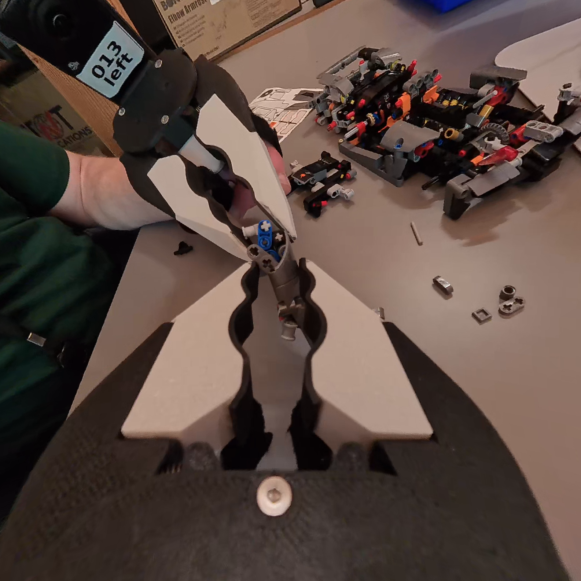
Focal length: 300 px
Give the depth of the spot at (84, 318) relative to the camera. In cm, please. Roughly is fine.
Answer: Along the camera's viewing axis, the spot at (84, 318) is 33cm out.
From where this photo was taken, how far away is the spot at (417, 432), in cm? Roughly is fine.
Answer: Looking through the camera, the spot at (417, 432) is about 6cm away.
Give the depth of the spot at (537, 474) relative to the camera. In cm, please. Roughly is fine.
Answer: Along the camera's viewing axis, the spot at (537, 474) is 15cm out.
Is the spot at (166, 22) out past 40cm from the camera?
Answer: yes
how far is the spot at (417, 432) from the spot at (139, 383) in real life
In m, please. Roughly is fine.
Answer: Measured in 3D, the distance from the spot at (139, 383) to the spot at (417, 432) is 0.07m.
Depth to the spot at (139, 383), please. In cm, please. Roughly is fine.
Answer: Along the camera's viewing axis, the spot at (139, 383) is 7cm out.
